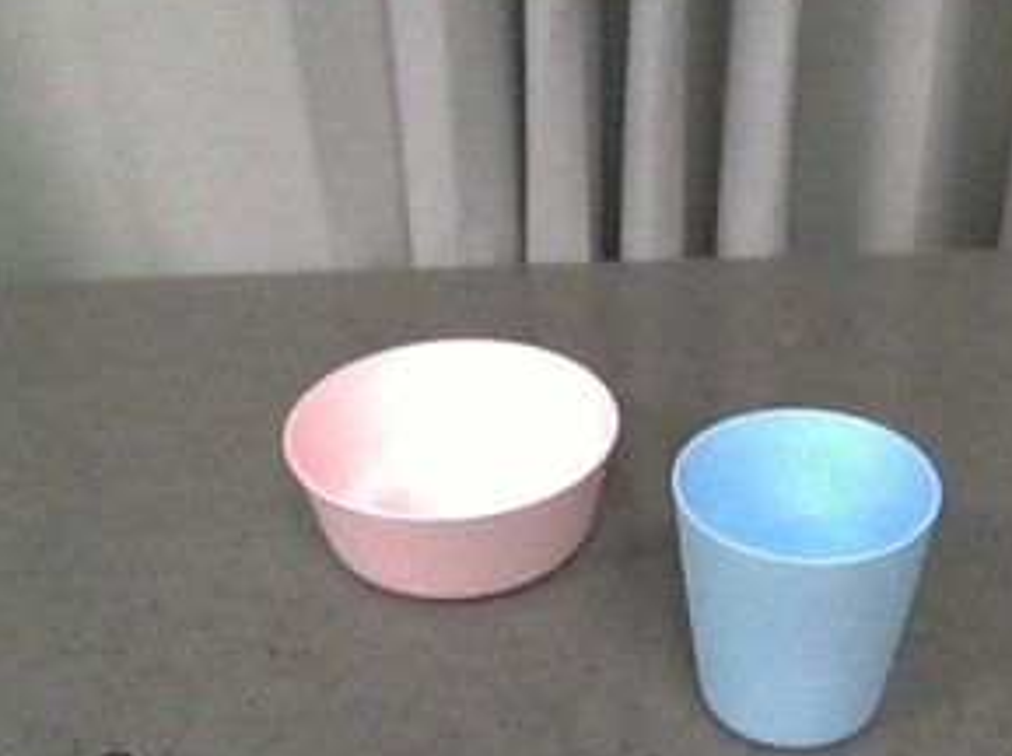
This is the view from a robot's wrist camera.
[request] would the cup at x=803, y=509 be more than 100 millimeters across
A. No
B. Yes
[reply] A. No
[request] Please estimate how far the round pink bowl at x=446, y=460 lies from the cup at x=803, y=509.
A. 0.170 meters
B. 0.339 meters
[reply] A. 0.170 meters
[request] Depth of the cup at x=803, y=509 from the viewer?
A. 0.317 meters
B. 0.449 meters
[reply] B. 0.449 meters
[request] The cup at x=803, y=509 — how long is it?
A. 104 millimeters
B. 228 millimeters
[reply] A. 104 millimeters
